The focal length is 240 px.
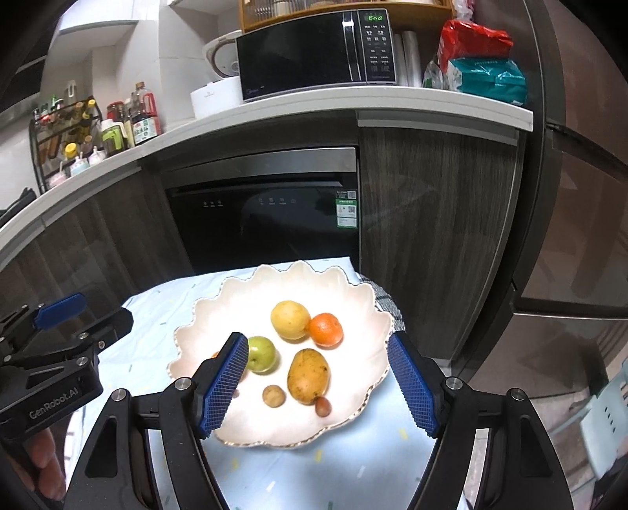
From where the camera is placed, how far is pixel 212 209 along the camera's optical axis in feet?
1.986

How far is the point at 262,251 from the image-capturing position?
0.641 metres

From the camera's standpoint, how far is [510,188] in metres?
0.340

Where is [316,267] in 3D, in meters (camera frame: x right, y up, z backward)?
(-0.003, 0.005, -0.467)

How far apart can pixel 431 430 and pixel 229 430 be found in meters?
0.219

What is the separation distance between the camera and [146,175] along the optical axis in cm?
57.6

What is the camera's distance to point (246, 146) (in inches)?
18.49

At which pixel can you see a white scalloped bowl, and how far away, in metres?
[353,297], 0.337 metres

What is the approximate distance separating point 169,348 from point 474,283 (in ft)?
2.134

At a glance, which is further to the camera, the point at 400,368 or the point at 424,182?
the point at 424,182

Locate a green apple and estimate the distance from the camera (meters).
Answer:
(261,353), 0.279 meters

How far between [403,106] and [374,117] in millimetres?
64

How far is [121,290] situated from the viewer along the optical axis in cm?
54.7

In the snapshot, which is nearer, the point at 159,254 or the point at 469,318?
the point at 469,318

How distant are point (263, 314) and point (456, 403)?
0.342 metres

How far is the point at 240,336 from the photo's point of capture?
0.107 m

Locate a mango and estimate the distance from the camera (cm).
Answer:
(308, 376), 25.1 cm

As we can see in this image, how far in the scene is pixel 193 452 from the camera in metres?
0.044

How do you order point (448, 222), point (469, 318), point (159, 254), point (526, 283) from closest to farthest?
point (526, 283)
point (448, 222)
point (469, 318)
point (159, 254)

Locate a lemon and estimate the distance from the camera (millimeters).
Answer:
(290, 319), 309 millimeters

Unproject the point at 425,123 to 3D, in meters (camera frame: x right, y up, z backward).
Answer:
(0.189, 0.256, -0.337)
